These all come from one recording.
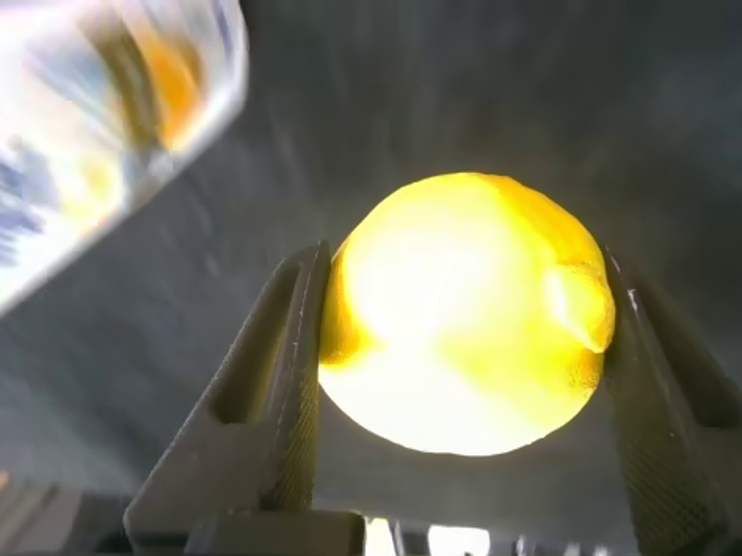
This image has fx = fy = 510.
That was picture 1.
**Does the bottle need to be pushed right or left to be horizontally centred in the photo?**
right

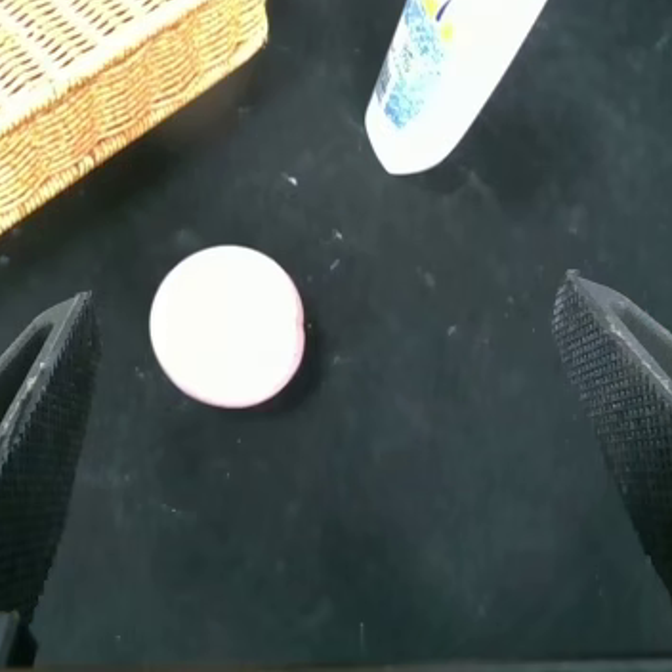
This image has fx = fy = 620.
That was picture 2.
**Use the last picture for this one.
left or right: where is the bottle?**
right

